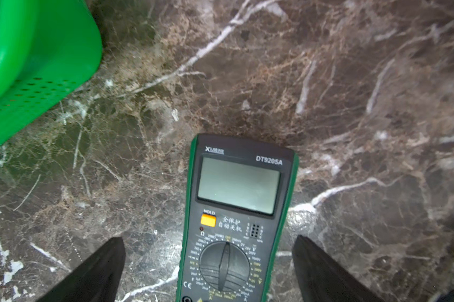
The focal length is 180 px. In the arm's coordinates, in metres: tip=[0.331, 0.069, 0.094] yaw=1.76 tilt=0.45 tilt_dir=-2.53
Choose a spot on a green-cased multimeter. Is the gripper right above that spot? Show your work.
Green-cased multimeter: pixel (237, 204)
Going straight down, the gripper lands at: (221, 207)
Offset right in the picture ≈ 0.013 m
Offset up in the picture ≈ 0.003 m
Picture right, in the arm's axes = (cos(yaw), sin(yaw)) = (cos(1.76), sin(1.76)) = (-0.188, 0.982)
Picture up, in the arm's axes = (-sin(yaw), cos(yaw)) = (-0.982, -0.188)
Move = offset right * picture right + offset up * picture up = 0.013 * (-0.188, 0.982) + 0.003 * (-0.982, -0.188) = (-0.005, 0.012) m
Target = tip + move = (0.331, 0.069) + (-0.005, 0.012) = (0.326, 0.081) m
Distance to move = sqrt((-0.005)^2 + 0.012^2) = 0.013 m
Lined up (within 0.02 m)? 0.013 < 0.02, so yes
